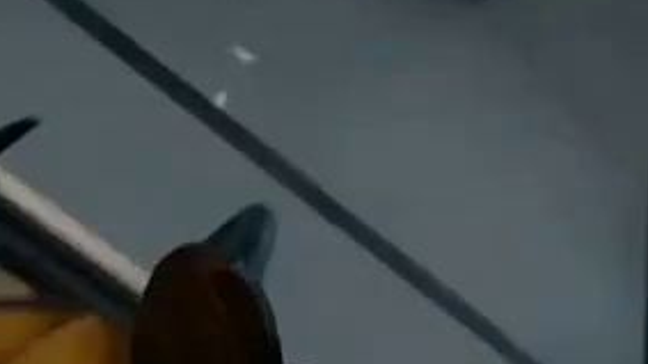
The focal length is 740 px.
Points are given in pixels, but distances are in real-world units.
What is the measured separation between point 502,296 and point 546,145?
708 mm

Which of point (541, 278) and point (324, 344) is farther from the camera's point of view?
point (541, 278)

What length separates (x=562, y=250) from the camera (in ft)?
7.582

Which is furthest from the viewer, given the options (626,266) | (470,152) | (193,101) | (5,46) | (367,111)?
(626,266)

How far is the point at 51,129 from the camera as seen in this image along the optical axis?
1401 millimetres

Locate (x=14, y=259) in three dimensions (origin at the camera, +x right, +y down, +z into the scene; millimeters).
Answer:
(-127, 31, 291)

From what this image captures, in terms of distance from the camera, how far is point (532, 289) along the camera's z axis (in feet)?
6.987

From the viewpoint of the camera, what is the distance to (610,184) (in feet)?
8.852

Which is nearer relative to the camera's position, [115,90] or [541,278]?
[115,90]

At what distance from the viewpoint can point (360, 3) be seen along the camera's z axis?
225.6cm

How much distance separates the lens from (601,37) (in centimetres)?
321.3

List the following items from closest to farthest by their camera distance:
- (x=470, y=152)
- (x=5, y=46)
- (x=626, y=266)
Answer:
(x=5, y=46), (x=470, y=152), (x=626, y=266)

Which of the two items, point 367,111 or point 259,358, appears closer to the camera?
point 259,358

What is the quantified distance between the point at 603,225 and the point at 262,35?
52.07 inches

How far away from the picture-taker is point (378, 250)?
181.6 cm

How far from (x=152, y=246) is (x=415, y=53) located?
3.905ft

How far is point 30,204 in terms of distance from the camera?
0.304 meters

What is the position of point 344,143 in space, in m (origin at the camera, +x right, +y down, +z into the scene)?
(0.044, -0.093, 1.921)

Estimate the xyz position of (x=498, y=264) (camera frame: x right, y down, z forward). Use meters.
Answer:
(0.462, 0.229, 2.083)

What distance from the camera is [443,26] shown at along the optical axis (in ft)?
8.151

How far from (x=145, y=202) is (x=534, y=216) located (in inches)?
50.97

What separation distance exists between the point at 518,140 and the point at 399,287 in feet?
2.850

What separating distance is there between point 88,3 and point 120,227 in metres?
0.536
